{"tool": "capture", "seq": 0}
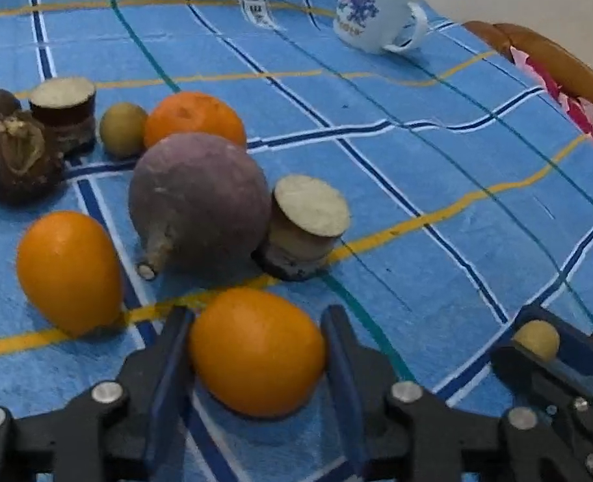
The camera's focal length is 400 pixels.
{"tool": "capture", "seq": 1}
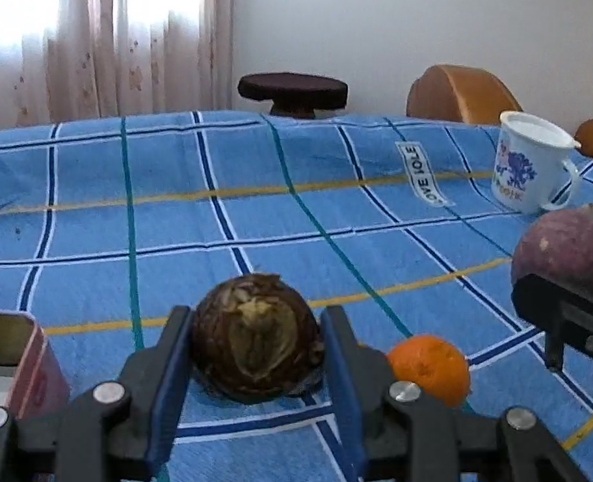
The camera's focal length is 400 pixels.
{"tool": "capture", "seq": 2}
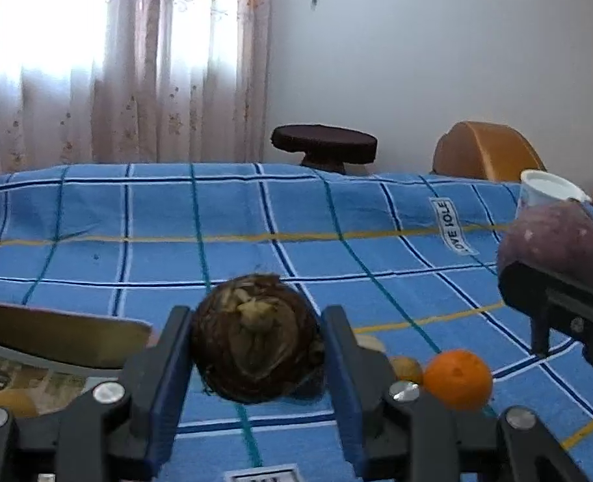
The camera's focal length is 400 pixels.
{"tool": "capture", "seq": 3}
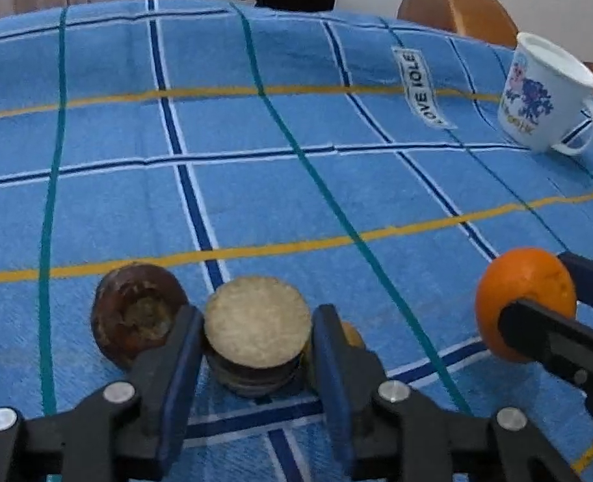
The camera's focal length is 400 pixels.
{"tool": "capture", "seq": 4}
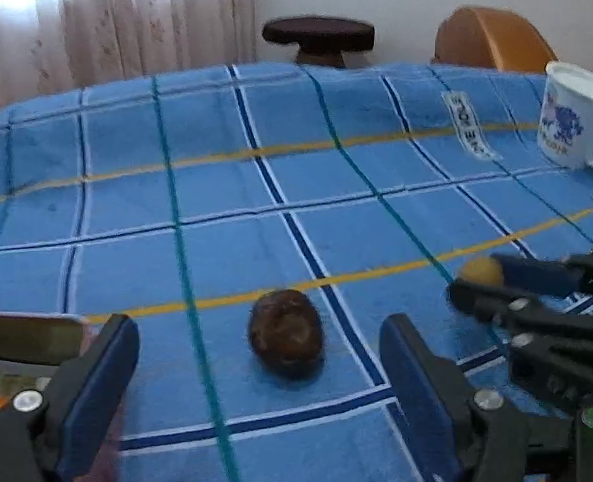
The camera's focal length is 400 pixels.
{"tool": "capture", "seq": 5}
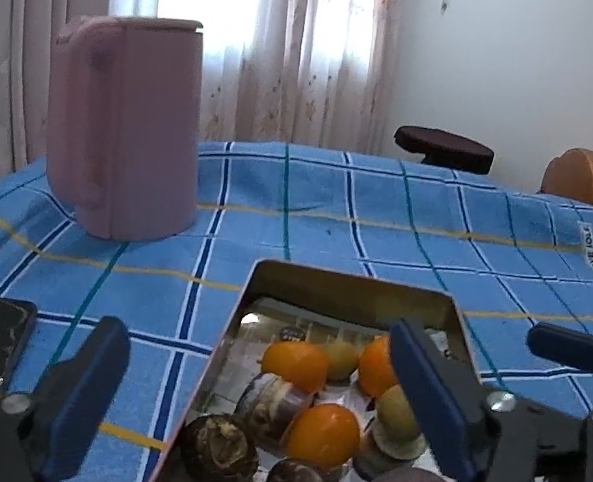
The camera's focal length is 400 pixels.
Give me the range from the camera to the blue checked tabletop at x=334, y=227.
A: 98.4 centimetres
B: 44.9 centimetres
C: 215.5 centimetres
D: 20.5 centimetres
B
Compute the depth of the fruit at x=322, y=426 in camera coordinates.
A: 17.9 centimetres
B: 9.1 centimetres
A
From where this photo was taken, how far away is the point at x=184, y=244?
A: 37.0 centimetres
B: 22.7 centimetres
A
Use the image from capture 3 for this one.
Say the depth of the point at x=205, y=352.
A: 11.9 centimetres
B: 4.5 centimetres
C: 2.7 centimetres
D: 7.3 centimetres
A
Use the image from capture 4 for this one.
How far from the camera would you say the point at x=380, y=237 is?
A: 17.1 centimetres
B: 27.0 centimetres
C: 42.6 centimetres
B
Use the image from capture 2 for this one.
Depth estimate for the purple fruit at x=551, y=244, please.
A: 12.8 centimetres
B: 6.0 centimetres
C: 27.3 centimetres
A
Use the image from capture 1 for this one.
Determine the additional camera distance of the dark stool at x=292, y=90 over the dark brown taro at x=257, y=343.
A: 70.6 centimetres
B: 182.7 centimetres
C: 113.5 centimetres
B
